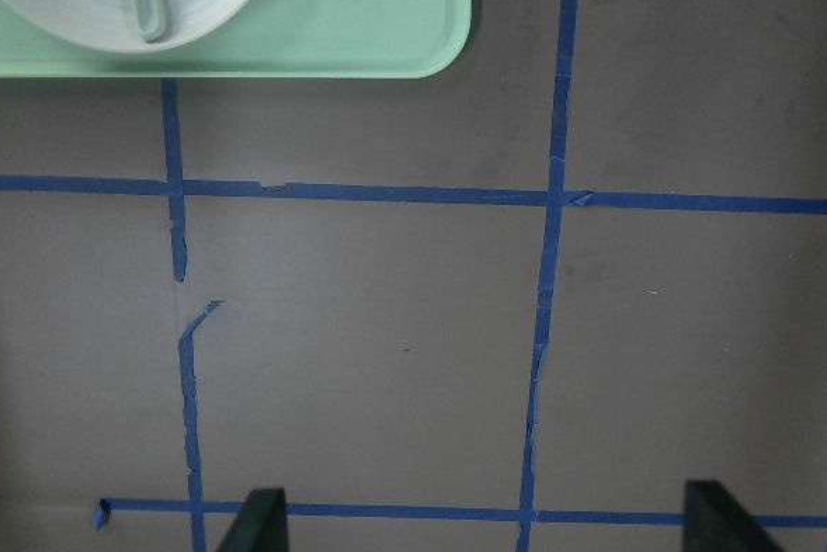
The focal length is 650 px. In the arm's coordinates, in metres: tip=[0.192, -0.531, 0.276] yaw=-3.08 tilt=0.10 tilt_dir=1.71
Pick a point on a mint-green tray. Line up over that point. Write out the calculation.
Mint-green tray: at (403, 27)
Spot straight below the gripper: (450, 266)
Offset right in the image ≈ -0.025 m
Offset up in the image ≈ 0.150 m
Image right, in the arm's axes = (cos(yaw), sin(yaw)) = (cos(-3.08), sin(-3.08)) = (-0.998, -0.062)
Image up, in the arm's axes = (-sin(yaw), cos(yaw)) = (0.062, -0.998)
Move = offset right · image right + offset up · image up = -0.025 · (-0.998, -0.062) + 0.150 · (0.062, -0.998) = (0.034, -0.148) m
New position = tip + move = (0.192, -0.531) + (0.034, -0.148) = (0.226, -0.679) m
Length of the move = √(0.034² + (-0.148)²) = 0.152 m
Lined up already (within 0.02 m)? 0.152 ≥ 0.02, so no
